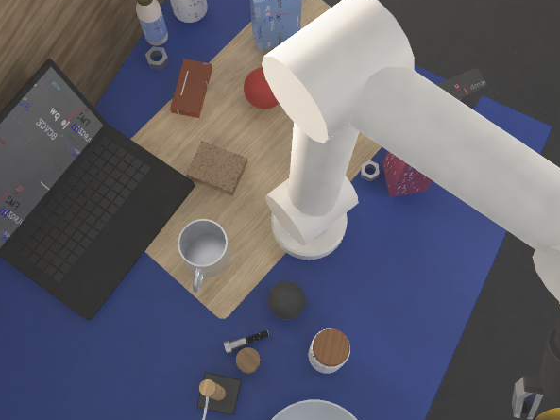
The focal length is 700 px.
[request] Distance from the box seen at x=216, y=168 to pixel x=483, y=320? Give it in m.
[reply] 1.00 m.
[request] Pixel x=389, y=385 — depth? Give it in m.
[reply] 1.20 m.
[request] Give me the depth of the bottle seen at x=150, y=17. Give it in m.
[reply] 1.30 m.
